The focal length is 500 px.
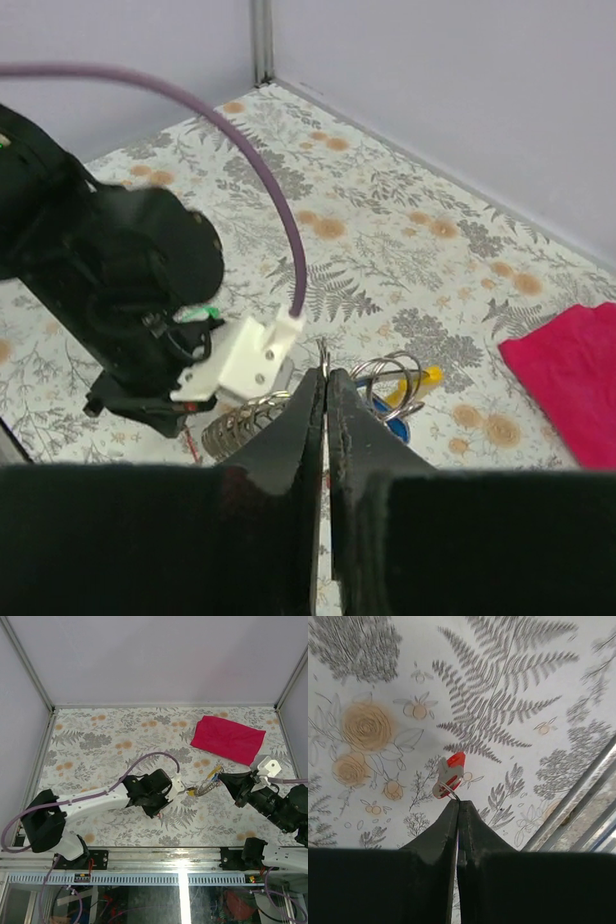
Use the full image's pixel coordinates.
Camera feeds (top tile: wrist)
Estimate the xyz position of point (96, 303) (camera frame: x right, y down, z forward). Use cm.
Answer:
(-12.5, -0.3, 30.2)

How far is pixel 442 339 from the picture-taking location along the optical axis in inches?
24.26

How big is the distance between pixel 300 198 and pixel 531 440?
473 millimetres

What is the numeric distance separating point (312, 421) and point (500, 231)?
72.6 cm

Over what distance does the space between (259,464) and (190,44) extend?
0.982 m

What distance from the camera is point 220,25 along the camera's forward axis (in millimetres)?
922

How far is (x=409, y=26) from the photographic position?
2.493ft

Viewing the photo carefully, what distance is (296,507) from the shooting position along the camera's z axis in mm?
45

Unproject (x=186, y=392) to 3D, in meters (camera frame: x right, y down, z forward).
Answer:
(-0.080, 0.056, 0.335)

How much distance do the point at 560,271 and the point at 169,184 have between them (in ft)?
1.955

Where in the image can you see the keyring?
(388,375)

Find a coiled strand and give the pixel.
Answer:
(236, 425)

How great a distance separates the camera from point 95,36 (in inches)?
30.73

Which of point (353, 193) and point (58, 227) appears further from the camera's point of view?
point (353, 193)

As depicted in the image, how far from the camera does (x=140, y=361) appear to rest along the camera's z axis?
336 millimetres

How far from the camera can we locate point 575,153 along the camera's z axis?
0.683 metres

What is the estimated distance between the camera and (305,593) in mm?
69

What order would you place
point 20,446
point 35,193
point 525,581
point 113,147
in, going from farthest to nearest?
1. point 113,147
2. point 20,446
3. point 35,193
4. point 525,581

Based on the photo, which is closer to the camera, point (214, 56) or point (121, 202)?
point (121, 202)
